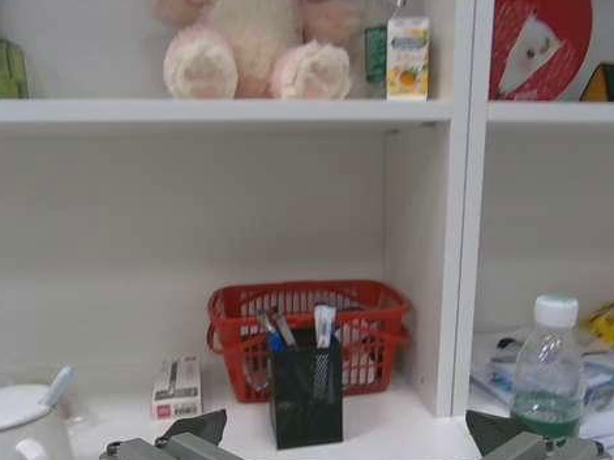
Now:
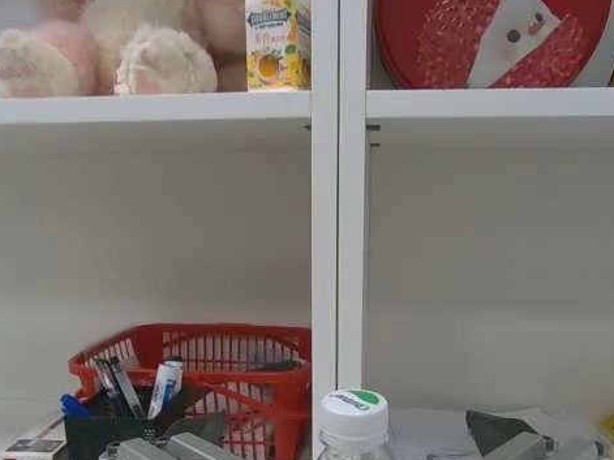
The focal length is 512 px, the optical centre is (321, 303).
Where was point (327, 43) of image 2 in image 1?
[464, 67]
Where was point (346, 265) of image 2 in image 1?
[468, 224]
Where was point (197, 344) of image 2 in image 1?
[270, 299]
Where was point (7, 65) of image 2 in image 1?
[196, 69]
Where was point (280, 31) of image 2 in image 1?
[419, 53]
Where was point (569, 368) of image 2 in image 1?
[547, 295]
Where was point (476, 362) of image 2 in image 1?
[485, 296]
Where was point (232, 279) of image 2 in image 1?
[298, 243]
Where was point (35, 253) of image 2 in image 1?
[112, 229]
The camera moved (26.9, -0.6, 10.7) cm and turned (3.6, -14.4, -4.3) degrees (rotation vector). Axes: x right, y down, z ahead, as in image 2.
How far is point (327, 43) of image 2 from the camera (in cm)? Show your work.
Same point in image 1: (464, 67)
Lens distortion: small
Without the rotation = (464, 67) rotated by (-3.6, 14.4, 4.3) degrees = (629, 98)
Parallax in x = 629 - 327 = 302 px
Pixels from centre = 629 - 321 = 308 px
Depth = (focal length × move right - pixels from centre × move ahead) / parallax = (512 × 26.9 - 308 × 10.7) / 302 = (13772.8 - 3295.6) / 302 = 10477.2 / 302 = 34.7 cm
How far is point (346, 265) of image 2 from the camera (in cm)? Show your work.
Same point in image 1: (468, 224)
Lens distortion: small
Without the rotation = (468, 224) rotated by (-3.6, 14.4, 4.3) degrees = (625, 267)
Parallax in x = 625 - 346 = 279 px
Pixels from centre = 625 - 321 = 304 px
Depth = (focal length × move right - pixels from centre × move ahead) / parallax = (512 × 26.9 - 304 × 10.7) / 279 = (13772.8 - 3252.8) / 279 = 10520 / 279 = 37.7 cm
